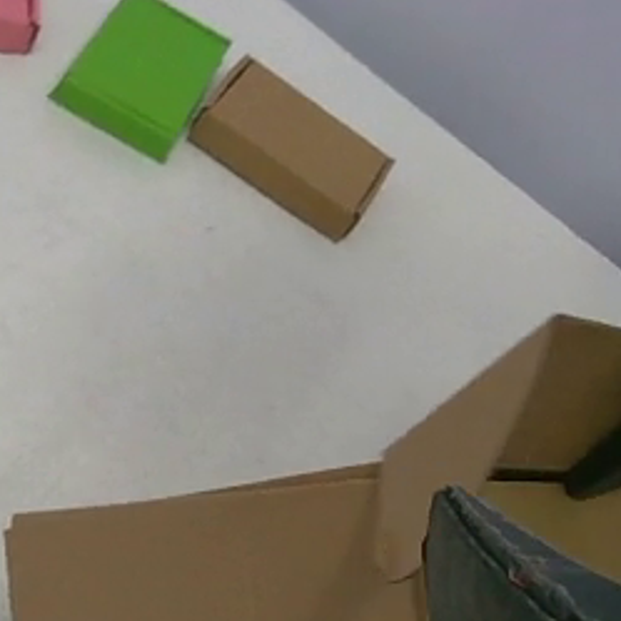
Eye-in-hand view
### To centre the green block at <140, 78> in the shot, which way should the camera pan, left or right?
left

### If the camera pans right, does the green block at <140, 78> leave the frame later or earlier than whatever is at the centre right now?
earlier

